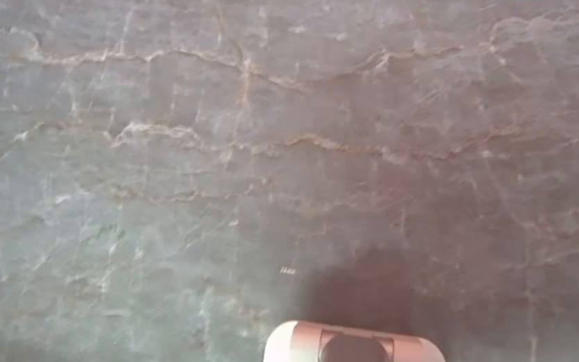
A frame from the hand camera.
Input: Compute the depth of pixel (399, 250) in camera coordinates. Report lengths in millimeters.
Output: 203 mm
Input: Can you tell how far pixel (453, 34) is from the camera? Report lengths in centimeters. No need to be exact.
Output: 23 cm
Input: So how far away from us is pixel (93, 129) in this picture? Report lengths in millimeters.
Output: 234 mm
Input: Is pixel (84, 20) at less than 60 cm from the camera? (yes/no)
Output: Yes
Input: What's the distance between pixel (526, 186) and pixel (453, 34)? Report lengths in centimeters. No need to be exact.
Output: 8 cm
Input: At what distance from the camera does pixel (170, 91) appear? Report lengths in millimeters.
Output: 236 mm
